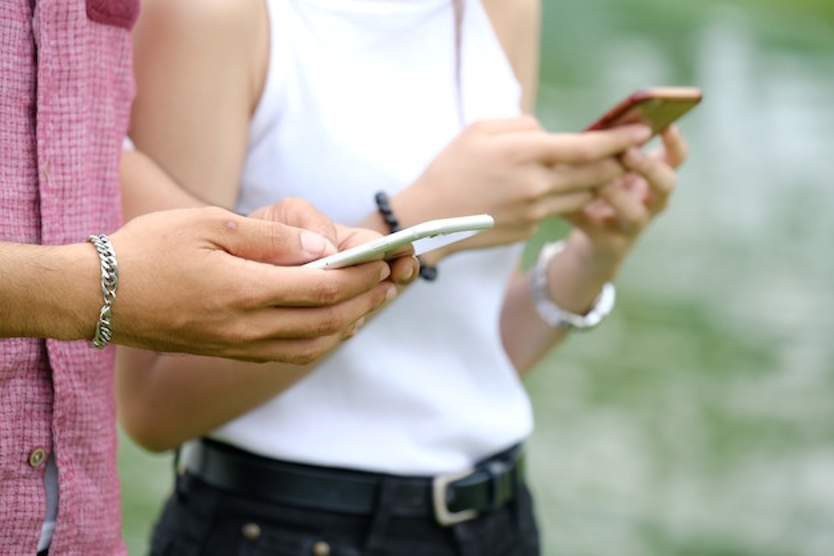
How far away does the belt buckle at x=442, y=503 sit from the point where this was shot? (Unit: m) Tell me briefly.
The camera sees the belt buckle at x=442, y=503 at a depth of 1.534 m.
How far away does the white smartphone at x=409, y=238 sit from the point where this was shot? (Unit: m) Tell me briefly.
The camera sees the white smartphone at x=409, y=238 at a depth of 1.221 m.
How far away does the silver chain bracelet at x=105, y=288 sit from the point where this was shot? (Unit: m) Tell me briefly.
The camera sees the silver chain bracelet at x=105, y=288 at a depth of 1.197 m.
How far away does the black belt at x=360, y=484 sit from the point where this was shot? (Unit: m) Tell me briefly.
The camera sees the black belt at x=360, y=484 at a depth of 1.512 m.
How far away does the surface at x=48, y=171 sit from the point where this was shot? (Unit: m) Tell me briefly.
The camera sees the surface at x=48, y=171 at a depth of 1.277 m.
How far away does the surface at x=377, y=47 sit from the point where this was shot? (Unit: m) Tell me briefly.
The camera sees the surface at x=377, y=47 at a depth of 1.560 m.
